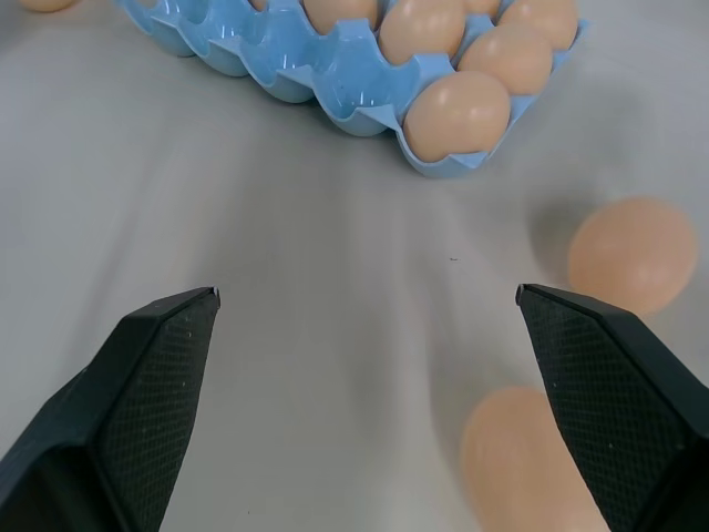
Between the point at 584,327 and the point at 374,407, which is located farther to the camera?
the point at 374,407

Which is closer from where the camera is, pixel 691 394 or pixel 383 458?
pixel 691 394

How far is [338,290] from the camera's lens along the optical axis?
0.606 feet

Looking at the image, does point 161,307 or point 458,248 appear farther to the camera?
point 458,248

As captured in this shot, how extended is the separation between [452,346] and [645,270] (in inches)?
3.16

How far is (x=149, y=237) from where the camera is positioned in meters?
0.203

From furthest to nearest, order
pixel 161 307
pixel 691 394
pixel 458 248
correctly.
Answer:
pixel 458 248
pixel 161 307
pixel 691 394

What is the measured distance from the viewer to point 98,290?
0.187 meters

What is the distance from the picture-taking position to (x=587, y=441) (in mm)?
75

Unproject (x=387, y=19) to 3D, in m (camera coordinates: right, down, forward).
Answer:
(0.022, -0.133, 0.236)

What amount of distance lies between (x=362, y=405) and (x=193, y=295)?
8.7 centimetres

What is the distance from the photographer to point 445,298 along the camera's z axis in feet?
0.599

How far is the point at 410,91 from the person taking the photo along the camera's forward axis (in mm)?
220

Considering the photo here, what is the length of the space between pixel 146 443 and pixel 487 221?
17.7 centimetres

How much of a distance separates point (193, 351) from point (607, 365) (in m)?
0.075

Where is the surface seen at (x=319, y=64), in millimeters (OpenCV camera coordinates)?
(-15, -108, 236)

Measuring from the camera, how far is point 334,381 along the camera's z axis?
16.2 centimetres

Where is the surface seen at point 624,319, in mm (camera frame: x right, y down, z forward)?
(47, 9, 73)

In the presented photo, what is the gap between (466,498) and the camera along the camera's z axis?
5.44 inches

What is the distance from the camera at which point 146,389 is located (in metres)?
0.066

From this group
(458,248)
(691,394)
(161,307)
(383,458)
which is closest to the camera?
(691,394)

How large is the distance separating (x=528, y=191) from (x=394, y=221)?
7.1 centimetres

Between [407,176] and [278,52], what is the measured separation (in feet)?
0.347
